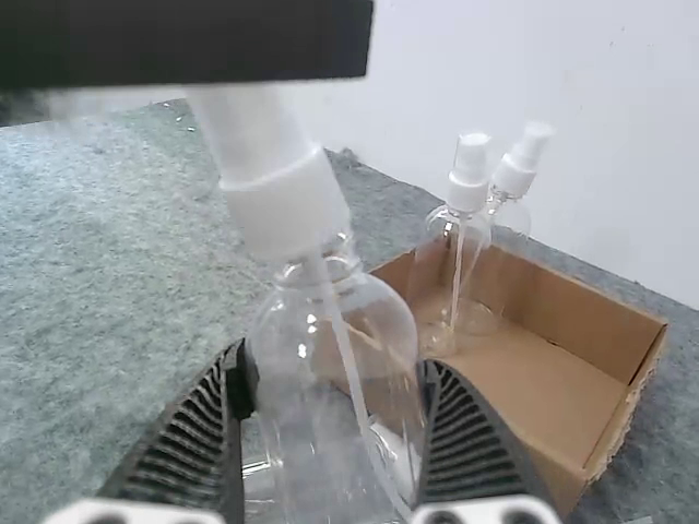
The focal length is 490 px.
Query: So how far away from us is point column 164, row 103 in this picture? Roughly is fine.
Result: 716mm
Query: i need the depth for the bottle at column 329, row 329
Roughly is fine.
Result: 110mm
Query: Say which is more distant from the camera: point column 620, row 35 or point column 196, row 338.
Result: Point column 620, row 35
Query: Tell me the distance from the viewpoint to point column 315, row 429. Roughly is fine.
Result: 118mm
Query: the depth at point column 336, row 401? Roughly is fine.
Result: 115mm
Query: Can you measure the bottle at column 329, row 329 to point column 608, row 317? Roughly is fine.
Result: 271mm
